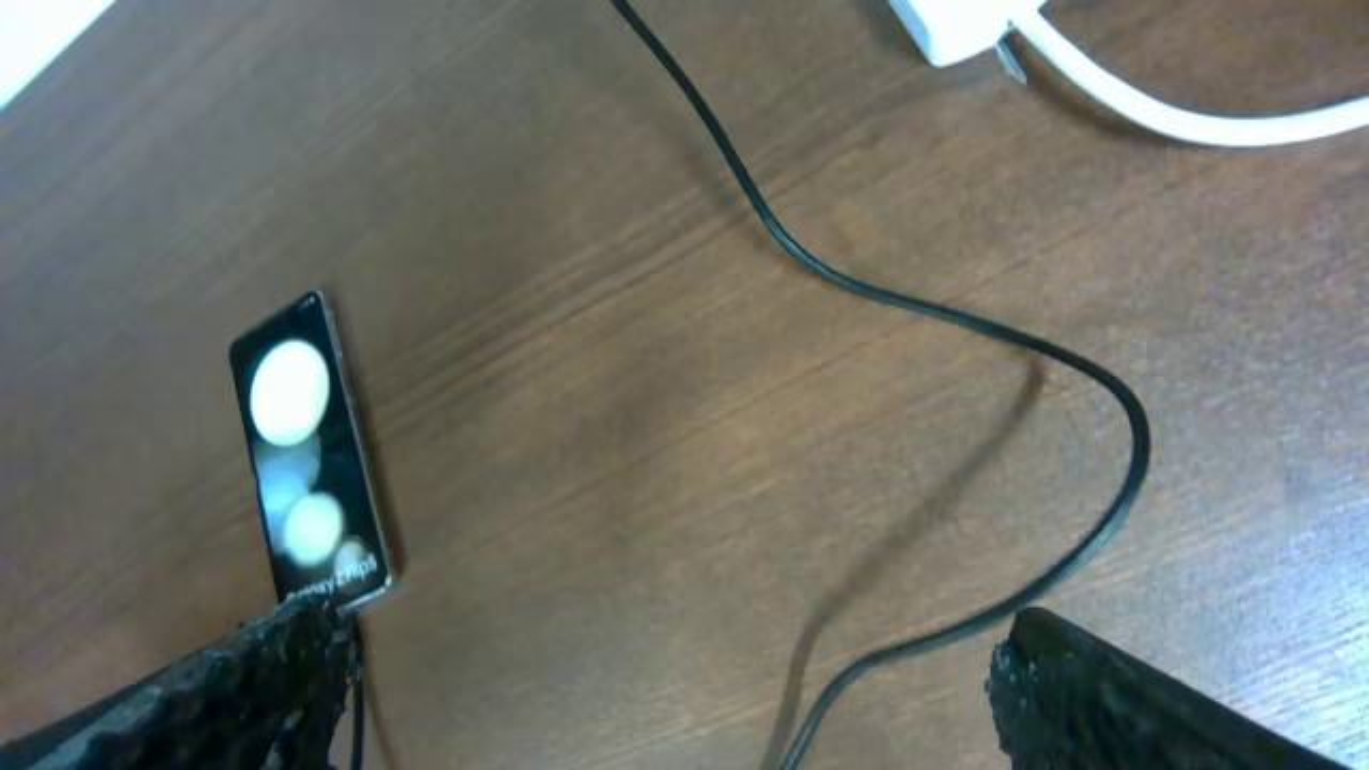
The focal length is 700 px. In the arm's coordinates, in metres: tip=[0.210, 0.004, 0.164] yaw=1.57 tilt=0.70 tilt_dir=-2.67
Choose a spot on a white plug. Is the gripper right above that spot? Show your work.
White plug: at (948, 35)
Going straight down, the gripper lands at: (849, 560)
Offset right in the picture ≈ 0.046 m
Offset up in the picture ≈ 0.193 m
Picture right, in the arm's axes = (cos(yaw), sin(yaw)) = (cos(1.57), sin(1.57)) = (0.001, 1.000)
Picture up, in the arm's axes = (-sin(yaw), cos(yaw)) = (-1.000, 0.001)
Move = offset right × picture right + offset up × picture up = 0.046 × (0.001, 1.000) + 0.193 × (-1.000, 0.001) = (-0.193, 0.046) m
Goal = tip + move = (0.210, 0.004) + (-0.193, 0.046) = (0.017, 0.050) m
Length of the move = √((-0.193)² + 0.046²) = 0.198 m
Lined up (within 0.02 m)? 0.198 ≥ 0.02, so no
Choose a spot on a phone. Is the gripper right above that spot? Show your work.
Phone: at (315, 499)
Going straight down, the gripper lands at: (849, 560)
Offset right in the picture ≈ -0.261 m
Offset up in the picture ≈ 0.022 m
Picture right, in the arm's axes = (cos(yaw), sin(yaw)) = (cos(1.57), sin(1.57)) = (0.001, 1.000)
Picture up, in the arm's axes = (-sin(yaw), cos(yaw)) = (-1.000, 0.001)
Move = offset right × picture right + offset up × picture up = -0.261 × (0.001, 1.000) + 0.022 × (-1.000, 0.001) = (-0.022, -0.261) m
Goal = tip + move = (0.210, 0.004) + (-0.022, -0.261) = (0.188, -0.257) m
Length of the move = √((-0.022)² + (-0.261)²) = 0.262 m
Lined up (within 0.02 m)? 0.262 ≥ 0.02, so no
